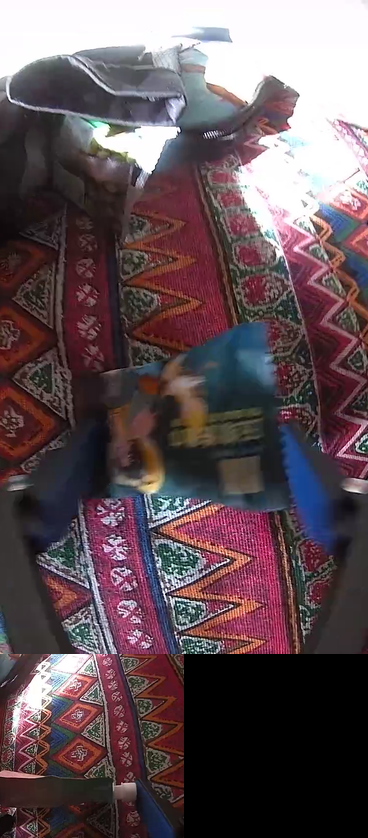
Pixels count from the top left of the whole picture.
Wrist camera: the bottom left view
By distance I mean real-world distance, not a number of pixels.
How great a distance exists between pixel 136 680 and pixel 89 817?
0.426 ft

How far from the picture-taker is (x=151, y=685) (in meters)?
0.163

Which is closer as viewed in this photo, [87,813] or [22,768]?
[87,813]

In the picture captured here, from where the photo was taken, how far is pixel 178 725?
0.142 meters

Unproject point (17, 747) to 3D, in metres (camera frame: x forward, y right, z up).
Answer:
(0.207, -0.087, -0.003)

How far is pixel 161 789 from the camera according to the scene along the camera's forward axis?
5.21 inches

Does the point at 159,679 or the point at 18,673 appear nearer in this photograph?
the point at 159,679

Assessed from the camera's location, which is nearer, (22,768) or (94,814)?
(94,814)

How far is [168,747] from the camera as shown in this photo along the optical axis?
0.461ft

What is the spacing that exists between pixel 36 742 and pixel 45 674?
9.6cm

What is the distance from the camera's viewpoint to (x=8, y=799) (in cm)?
11.1

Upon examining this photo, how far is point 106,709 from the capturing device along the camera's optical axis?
176 millimetres

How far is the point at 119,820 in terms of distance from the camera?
0.453ft

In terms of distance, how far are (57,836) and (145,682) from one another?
0.529ft

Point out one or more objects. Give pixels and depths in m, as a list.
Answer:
- green squeeze pouch (52, 791): 0.112 m

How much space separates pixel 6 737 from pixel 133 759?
15.9 centimetres

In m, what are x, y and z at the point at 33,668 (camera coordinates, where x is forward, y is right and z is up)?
(0.246, -0.083, 0.112)

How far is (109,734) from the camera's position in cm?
16.5
